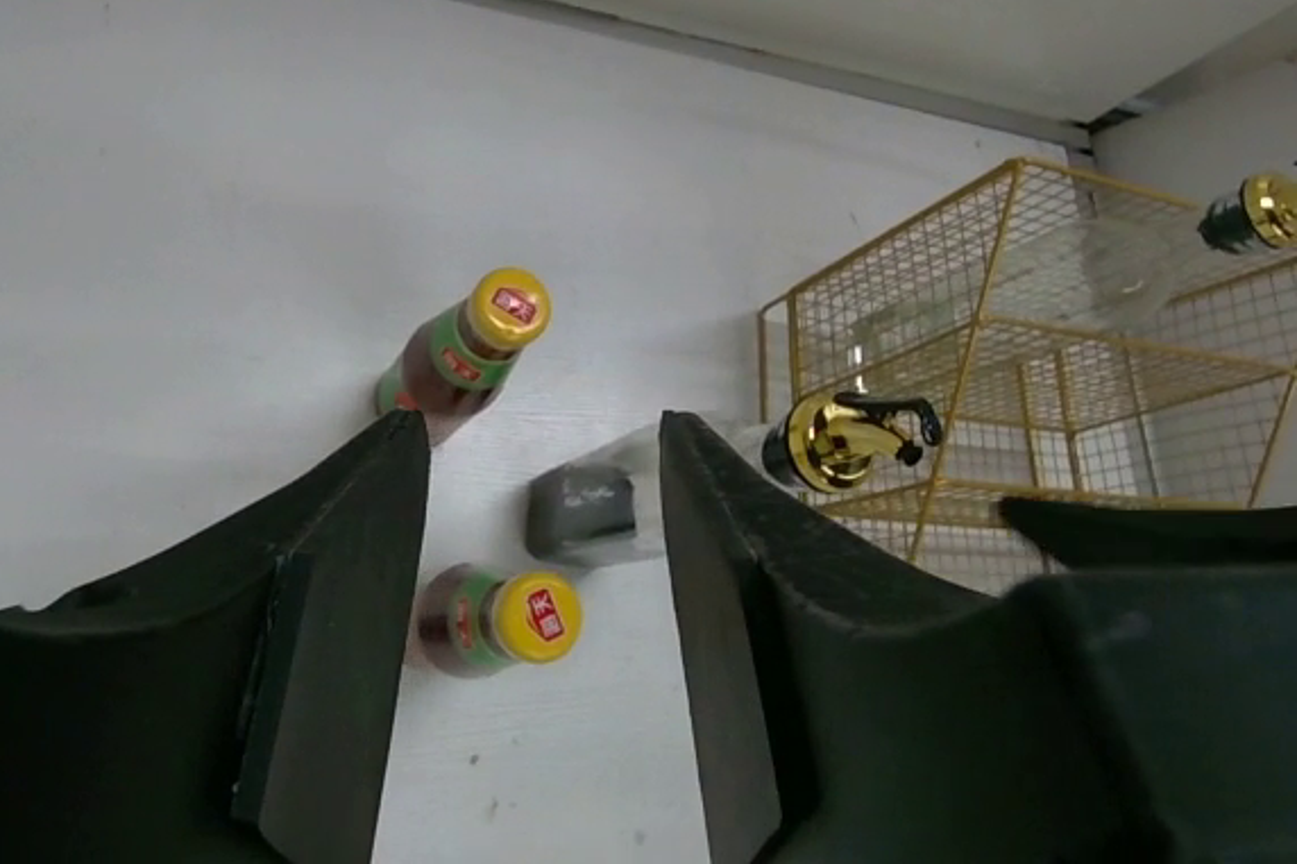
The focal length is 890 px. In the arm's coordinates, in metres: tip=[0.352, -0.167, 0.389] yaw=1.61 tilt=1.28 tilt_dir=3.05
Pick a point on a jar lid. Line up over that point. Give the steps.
Jar lid: pixel (538, 604)
Spot straight below the gripper: (302, 596)
Offset right in the image ≈ 0.067 m
Offset up in the image ≈ -0.016 m
Image right, in the arm's axes = (cos(yaw), sin(yaw)) = (cos(1.61), sin(1.61)) = (-0.039, 0.999)
Image up, in the arm's axes = (-sin(yaw), cos(yaw)) = (-0.999, -0.039)
Move = offset right × image right + offset up × image up = 0.067 × (-0.039, 0.999) + (-0.016) × (-0.999, -0.039) = (0.013, 0.068) m
Goal = tip + move = (0.352, -0.167) + (0.013, 0.068) = (0.365, -0.099) m
Length of the move = √(0.013² + 0.068²) = 0.069 m
Already lined up (within 0.02 m)? 0.069 ≥ 0.02, so no
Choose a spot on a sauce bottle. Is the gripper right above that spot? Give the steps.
Sauce bottle: pixel (447, 375)
Spot straight below the gripper: (302, 596)
Offset right in the image ≈ 0.043 m
Offset up in the image ≈ 0.089 m
Image right, in the arm's axes = (cos(yaw), sin(yaw)) = (cos(1.61), sin(1.61)) = (-0.039, 0.999)
Image up, in the arm's axes = (-sin(yaw), cos(yaw)) = (-0.999, -0.039)
Move = offset right × image right + offset up × image up = 0.043 × (-0.039, 0.999) + 0.089 × (-0.999, -0.039) = (-0.091, 0.039) m
Goal = tip + move = (0.352, -0.167) + (-0.091, 0.039) = (0.261, -0.128) m
Length of the move = √((-0.091)² + 0.039²) = 0.099 m
Lined up (within 0.02 m)? 0.099 ≥ 0.02, so no
